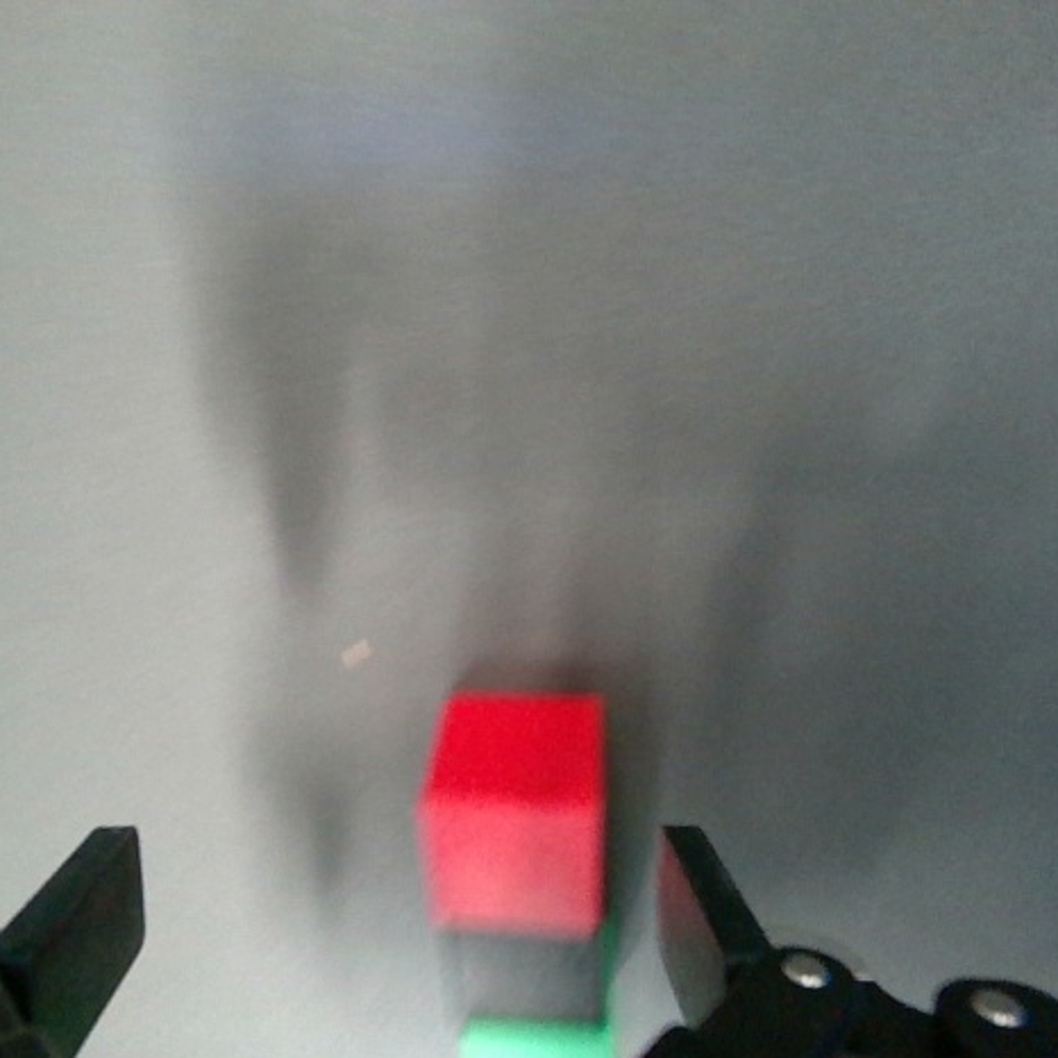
**Question:** For this image, determine the depth of the red cube at (x=511, y=804). No need to be exact.
**Answer:** I'd estimate 156mm.

**Question:** Before I do anything, I need to know how wide the red cube at (x=511, y=804) is. No need to be exact.
**Answer:** That'd be about 34mm.

